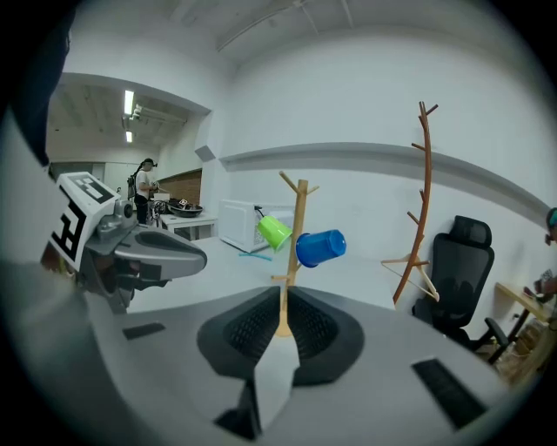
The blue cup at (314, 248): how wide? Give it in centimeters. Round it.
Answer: Probably around 5 centimeters.
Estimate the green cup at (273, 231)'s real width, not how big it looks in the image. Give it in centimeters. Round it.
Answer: Best guess: 5 centimeters.
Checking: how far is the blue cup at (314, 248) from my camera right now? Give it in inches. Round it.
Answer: Around 9 inches.
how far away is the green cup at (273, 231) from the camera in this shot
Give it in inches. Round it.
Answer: 11 inches, roughly.
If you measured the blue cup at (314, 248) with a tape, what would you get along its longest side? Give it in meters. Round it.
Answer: Probably 0.09 meters.
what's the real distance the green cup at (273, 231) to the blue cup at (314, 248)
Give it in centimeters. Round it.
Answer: My estimate is 10 centimeters.
